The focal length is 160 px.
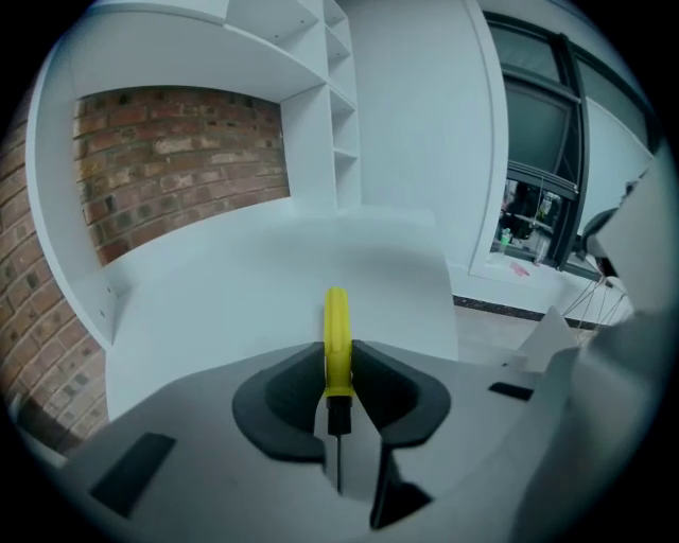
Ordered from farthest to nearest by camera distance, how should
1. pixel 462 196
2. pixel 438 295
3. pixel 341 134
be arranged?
pixel 462 196 → pixel 341 134 → pixel 438 295

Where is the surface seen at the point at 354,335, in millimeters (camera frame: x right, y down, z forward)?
(14, 60, 133)

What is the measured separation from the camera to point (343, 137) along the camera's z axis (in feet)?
2.189

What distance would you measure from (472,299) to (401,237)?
1.174 m

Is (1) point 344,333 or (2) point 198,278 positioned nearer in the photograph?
(1) point 344,333

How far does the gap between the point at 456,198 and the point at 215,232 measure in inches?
47.50

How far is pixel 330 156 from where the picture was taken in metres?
0.501

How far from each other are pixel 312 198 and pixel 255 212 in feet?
0.758

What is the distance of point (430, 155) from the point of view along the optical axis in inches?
29.91

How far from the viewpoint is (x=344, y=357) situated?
99 mm

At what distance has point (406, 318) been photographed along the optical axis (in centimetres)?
14.5

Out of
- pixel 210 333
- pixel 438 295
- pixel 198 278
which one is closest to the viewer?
pixel 210 333

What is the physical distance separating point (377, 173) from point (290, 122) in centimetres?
64.8

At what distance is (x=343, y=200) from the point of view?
0.837m

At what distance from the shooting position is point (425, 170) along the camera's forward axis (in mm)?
814

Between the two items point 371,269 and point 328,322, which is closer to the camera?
point 328,322

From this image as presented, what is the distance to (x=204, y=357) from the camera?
0.108 m

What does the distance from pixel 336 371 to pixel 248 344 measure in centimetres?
8.5

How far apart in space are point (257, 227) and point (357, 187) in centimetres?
54.4

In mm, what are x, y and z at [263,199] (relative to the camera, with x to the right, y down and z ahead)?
(-322, -289, 620)

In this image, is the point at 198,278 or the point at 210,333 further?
the point at 198,278

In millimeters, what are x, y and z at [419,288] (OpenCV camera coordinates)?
(100, 27, 184)

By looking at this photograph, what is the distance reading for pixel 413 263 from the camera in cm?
24.0
